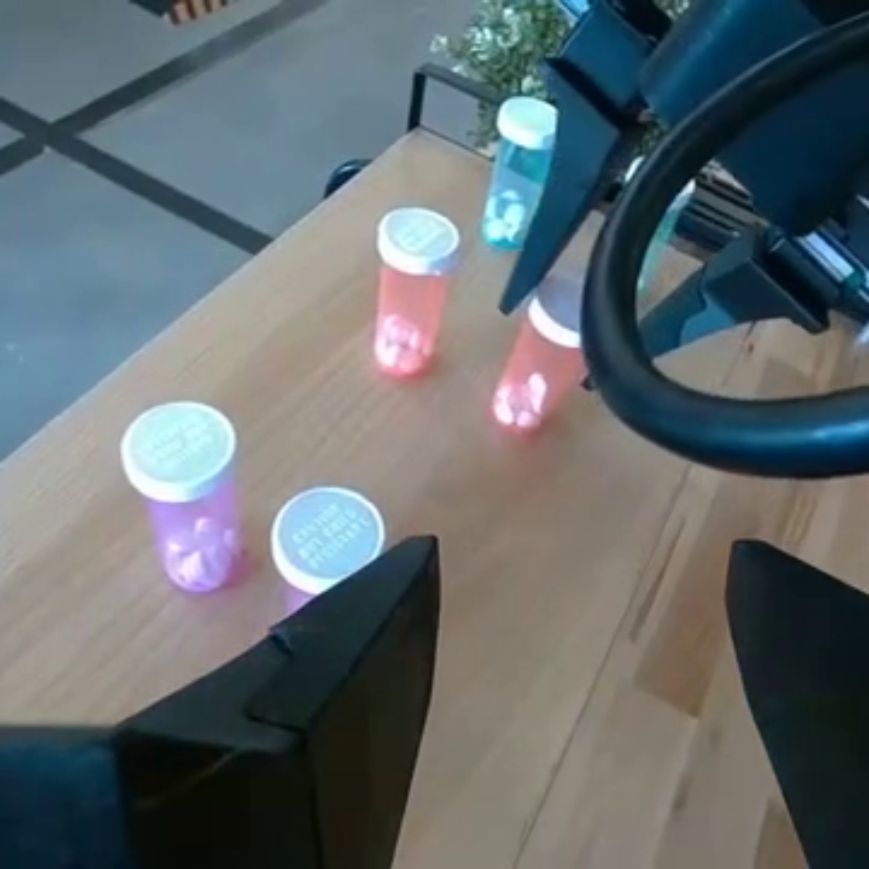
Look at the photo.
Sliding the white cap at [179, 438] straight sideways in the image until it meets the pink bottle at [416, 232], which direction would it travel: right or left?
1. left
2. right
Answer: 2.
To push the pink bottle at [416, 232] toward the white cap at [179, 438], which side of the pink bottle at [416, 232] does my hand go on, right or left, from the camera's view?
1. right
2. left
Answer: 1.
